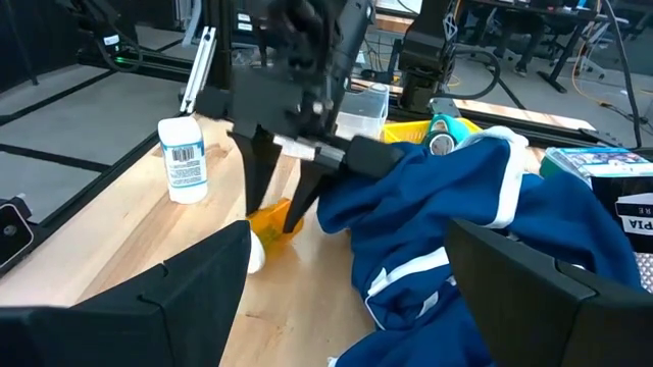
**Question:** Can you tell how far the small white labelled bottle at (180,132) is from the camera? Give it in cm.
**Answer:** Roughly 32.1 cm from the viewpoint.

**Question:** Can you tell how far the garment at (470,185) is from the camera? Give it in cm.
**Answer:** Roughly 20.8 cm from the viewpoint.

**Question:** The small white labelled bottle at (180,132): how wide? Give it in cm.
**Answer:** roughly 3.6 cm

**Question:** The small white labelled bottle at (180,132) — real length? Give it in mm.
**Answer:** Somewhere around 92 mm.

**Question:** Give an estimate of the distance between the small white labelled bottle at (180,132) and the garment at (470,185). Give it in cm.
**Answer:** Roughly 26.4 cm.

